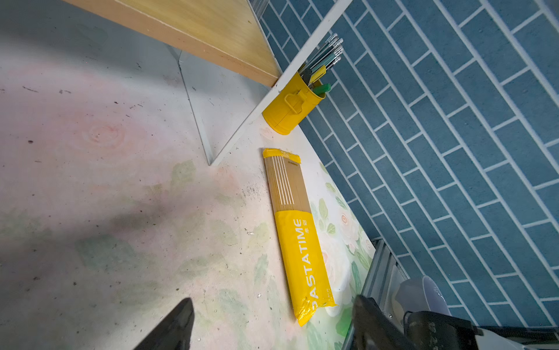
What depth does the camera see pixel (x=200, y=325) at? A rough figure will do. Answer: Pixel (x=200, y=325) sits about 21 centimeters away.
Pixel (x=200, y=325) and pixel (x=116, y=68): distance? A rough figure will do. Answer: I get 33 centimeters.
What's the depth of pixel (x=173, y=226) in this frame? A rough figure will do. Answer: It's roughly 23 centimeters from the lens.
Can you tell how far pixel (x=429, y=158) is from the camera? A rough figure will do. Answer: Somewhere near 46 centimeters.
